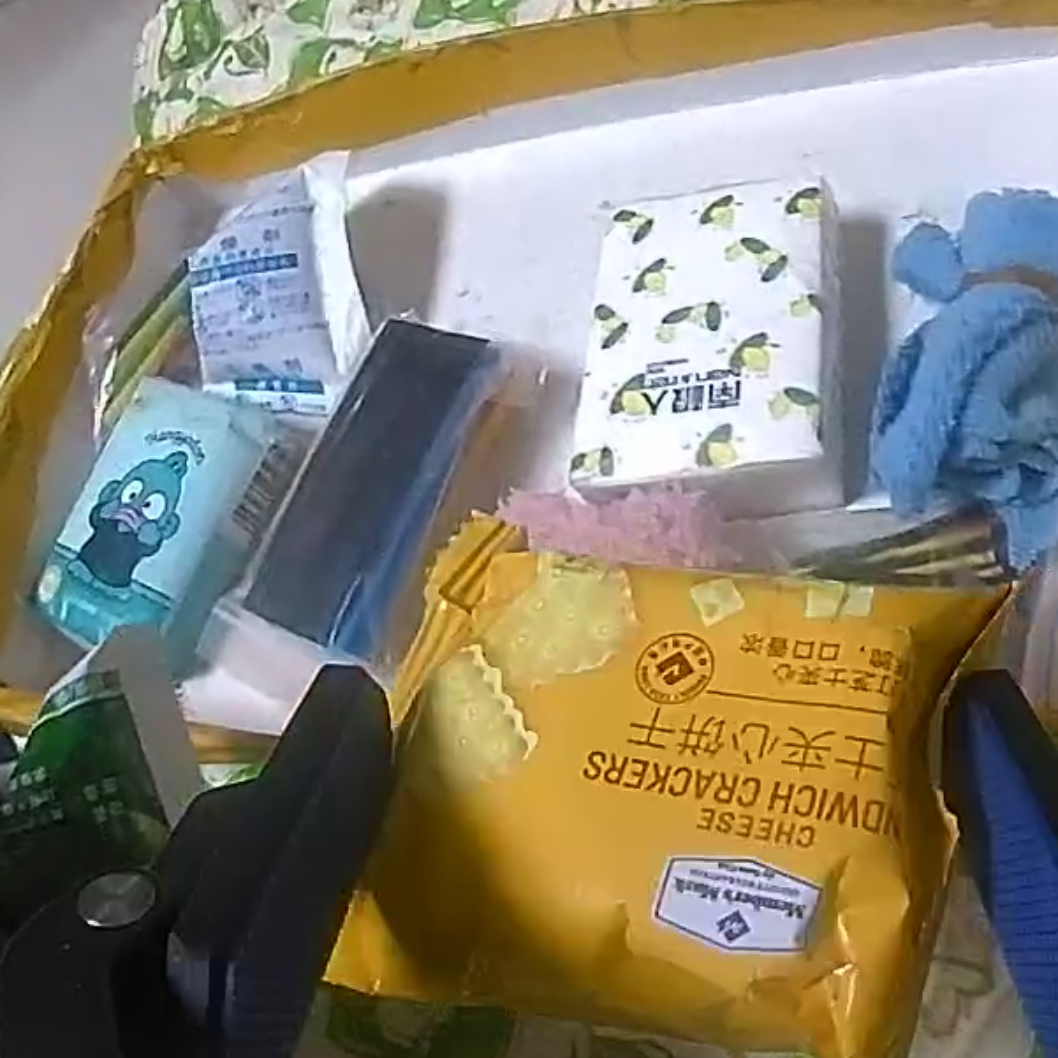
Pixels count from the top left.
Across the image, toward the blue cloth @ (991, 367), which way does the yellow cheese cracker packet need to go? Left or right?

right

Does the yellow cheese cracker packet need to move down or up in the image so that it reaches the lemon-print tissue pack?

up

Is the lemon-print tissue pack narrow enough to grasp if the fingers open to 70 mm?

yes

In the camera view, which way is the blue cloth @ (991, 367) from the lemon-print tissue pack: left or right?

right

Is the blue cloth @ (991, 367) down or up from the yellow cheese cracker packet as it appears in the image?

up

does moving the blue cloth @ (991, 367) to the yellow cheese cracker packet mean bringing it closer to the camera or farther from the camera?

closer

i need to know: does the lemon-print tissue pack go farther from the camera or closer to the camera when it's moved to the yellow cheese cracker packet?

closer

